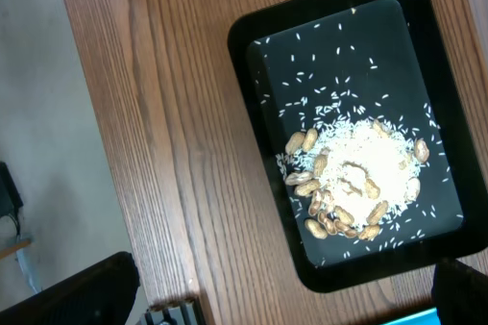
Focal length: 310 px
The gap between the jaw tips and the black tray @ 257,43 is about 279mm.
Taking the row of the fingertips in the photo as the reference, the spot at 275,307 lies below it.
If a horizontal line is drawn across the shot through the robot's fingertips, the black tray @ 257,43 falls above it.
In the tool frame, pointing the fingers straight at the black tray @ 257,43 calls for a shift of 29mm to the left and 38mm up.
